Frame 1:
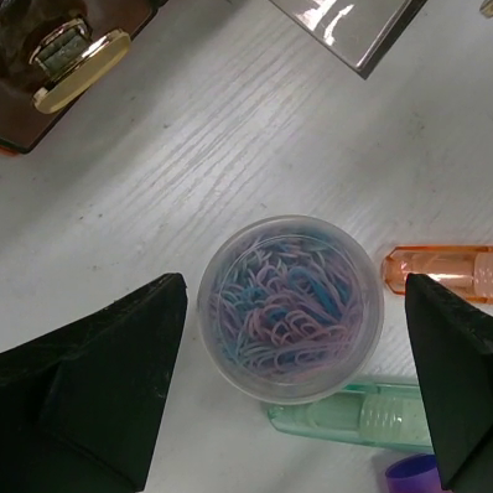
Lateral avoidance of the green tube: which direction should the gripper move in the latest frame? left
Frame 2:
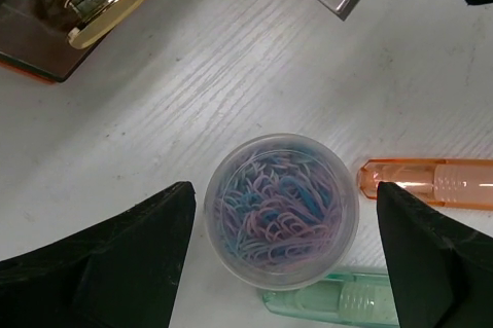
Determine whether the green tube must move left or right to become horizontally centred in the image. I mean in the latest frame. left
